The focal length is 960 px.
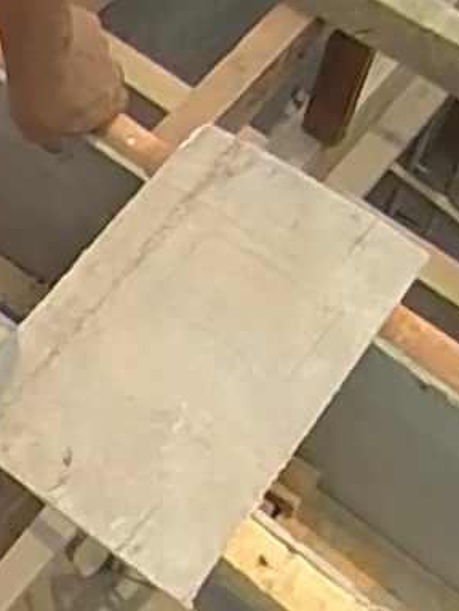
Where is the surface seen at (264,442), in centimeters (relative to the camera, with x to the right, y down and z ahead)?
(2.3, 9.1, 63.7)

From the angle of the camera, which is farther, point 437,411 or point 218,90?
point 218,90

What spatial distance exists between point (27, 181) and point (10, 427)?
1.024 ft

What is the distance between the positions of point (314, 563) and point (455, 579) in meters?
0.30

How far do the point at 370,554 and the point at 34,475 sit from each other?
1.258 feet

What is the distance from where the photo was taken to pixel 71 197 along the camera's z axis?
82.6cm

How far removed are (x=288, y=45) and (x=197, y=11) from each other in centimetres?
107.8

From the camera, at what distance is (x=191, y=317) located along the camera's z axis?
0.68m

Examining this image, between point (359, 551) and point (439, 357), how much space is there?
0.855 ft

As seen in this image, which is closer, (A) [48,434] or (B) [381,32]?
(A) [48,434]

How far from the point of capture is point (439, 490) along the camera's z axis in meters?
0.79

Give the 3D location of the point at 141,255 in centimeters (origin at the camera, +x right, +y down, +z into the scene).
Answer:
(-6.4, -3.6, 69.6)

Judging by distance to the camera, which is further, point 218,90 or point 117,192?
point 218,90

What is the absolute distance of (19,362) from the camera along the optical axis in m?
0.64

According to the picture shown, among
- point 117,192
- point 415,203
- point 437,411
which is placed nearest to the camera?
point 437,411

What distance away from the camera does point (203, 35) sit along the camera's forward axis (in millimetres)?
1942

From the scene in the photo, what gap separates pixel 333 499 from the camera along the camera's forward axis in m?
0.91

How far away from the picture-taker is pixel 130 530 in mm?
596

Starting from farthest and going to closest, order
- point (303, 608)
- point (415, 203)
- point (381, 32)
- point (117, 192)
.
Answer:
point (415, 203) → point (381, 32) → point (117, 192) → point (303, 608)

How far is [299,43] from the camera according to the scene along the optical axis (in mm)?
920

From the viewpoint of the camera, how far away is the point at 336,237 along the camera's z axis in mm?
714

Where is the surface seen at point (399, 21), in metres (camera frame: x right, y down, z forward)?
(0.137, -0.232, 0.847)

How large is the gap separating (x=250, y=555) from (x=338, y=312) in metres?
0.18
